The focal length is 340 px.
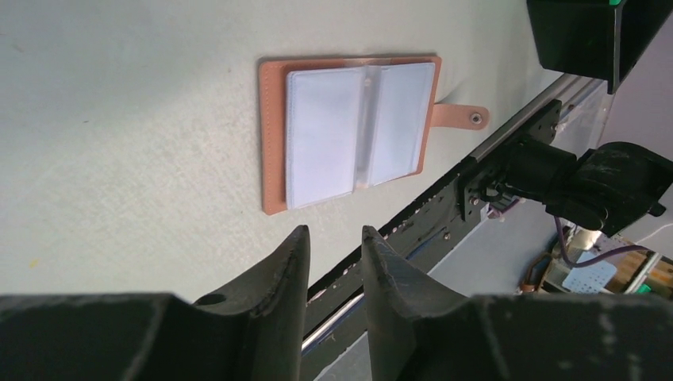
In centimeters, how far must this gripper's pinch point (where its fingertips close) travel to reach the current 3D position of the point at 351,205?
15.0

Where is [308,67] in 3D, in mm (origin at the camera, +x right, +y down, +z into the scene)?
(-19, -77, 212)

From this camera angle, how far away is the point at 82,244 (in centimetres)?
17.8

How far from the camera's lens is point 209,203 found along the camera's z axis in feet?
0.699

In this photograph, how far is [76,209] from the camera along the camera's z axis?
16.9 cm

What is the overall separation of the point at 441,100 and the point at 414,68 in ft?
0.204

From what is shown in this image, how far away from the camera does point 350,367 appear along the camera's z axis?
42.9cm

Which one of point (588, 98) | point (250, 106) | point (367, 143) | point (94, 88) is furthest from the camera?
point (588, 98)

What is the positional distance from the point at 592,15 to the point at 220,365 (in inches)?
14.52

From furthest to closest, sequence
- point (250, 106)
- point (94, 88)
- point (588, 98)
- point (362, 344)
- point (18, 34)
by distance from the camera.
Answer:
1. point (588, 98)
2. point (362, 344)
3. point (250, 106)
4. point (94, 88)
5. point (18, 34)

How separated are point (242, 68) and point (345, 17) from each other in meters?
0.075

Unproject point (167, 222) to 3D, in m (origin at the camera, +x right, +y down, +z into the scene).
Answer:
(-0.102, 0.018, 0.202)

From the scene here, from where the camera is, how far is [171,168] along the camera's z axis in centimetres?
18.9

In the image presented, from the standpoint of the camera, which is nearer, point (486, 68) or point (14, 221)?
point (14, 221)

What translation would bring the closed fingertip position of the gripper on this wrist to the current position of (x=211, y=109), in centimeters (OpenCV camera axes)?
(-6.8, -6.4, 3.8)

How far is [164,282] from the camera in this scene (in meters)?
0.219

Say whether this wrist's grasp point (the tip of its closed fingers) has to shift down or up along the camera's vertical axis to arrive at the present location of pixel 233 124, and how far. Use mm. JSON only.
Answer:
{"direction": "up", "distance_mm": 57}

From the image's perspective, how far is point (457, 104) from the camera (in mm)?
325

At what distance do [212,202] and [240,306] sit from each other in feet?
0.526

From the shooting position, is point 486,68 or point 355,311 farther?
point 355,311

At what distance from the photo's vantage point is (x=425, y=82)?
0.272 meters

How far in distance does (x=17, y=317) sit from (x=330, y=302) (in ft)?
1.068

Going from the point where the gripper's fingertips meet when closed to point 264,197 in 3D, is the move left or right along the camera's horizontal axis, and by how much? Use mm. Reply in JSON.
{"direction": "left", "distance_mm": 49}

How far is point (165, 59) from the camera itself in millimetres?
164

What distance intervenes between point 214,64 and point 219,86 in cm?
1.1

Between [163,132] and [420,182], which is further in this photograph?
[420,182]

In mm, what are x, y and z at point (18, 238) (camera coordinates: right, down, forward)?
(-151, 22, 160)
